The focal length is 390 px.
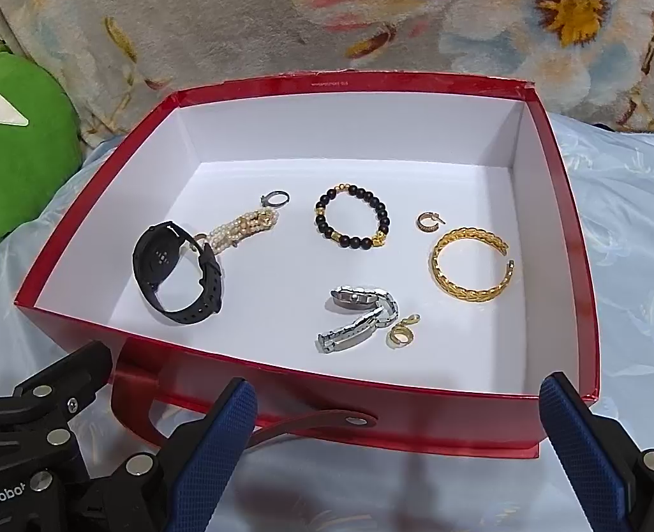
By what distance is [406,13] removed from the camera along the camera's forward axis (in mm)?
309

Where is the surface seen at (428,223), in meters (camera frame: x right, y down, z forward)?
(0.078, -0.033, 0.297)

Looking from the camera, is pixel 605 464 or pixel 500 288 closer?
pixel 605 464

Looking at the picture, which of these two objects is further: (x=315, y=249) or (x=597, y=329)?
(x=315, y=249)

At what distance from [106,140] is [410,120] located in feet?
1.479

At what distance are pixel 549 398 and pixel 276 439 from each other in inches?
6.76

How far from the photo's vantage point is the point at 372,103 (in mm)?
304

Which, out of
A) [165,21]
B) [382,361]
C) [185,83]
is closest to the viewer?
[382,361]

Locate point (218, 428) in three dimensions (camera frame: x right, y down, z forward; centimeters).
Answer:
(-2.6, 3.7, 8.5)

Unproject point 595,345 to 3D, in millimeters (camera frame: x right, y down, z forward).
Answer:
(103, 31, 125)

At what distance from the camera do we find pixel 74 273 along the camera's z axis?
25.5 centimetres

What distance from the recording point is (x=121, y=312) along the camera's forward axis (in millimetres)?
298

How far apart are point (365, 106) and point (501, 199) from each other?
13.6cm

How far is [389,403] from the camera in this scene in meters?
0.148

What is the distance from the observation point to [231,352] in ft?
0.845

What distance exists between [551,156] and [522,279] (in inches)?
3.48

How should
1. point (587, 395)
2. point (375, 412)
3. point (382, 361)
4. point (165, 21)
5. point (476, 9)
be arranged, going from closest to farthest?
point (587, 395) → point (375, 412) → point (382, 361) → point (476, 9) → point (165, 21)

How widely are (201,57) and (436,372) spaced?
0.398m

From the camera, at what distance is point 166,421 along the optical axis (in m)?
0.234

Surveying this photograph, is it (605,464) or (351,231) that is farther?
(351,231)

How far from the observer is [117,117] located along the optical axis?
1.552ft

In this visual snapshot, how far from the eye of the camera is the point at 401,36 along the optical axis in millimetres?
332

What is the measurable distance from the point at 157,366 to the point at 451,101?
0.900 ft
